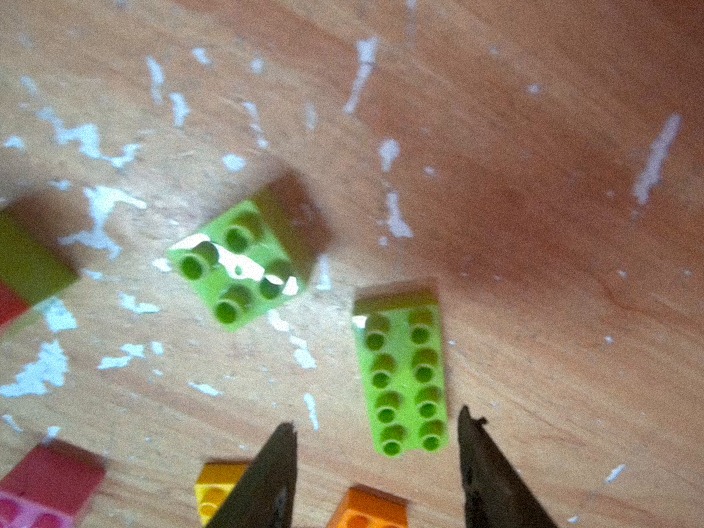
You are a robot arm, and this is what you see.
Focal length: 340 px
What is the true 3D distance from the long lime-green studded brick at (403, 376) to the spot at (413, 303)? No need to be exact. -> The Euclidean distance from the long lime-green studded brick at (403, 376) to the spot at (413, 303) measures 28 millimetres.
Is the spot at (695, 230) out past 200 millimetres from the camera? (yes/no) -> no
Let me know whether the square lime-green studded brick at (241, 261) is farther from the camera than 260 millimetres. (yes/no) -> no
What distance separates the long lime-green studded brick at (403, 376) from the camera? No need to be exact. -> The distance from the camera to the long lime-green studded brick at (403, 376) is 131 millimetres.
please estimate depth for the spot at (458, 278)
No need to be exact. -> Relative to the camera, the spot at (458, 278) sits at a depth of 126 millimetres.
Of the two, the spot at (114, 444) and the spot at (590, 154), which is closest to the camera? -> When the spot at (114, 444) and the spot at (590, 154) are compared by distance to the camera, the closer is the spot at (590, 154).
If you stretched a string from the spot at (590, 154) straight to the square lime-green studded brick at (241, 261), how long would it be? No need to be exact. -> The straight-line distance between the spot at (590, 154) and the square lime-green studded brick at (241, 261) is 119 millimetres.
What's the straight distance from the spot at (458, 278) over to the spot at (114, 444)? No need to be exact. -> A string stretched from the spot at (458, 278) to the spot at (114, 444) would measure 166 millimetres.
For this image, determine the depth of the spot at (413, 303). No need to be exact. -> From the viewpoint of this photo, the spot at (413, 303) is 123 millimetres away.
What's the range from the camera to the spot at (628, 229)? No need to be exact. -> The spot at (628, 229) appears at a camera distance of 115 millimetres.
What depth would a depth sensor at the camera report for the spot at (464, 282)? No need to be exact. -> Measured from the camera, the spot at (464, 282) is 126 millimetres away.
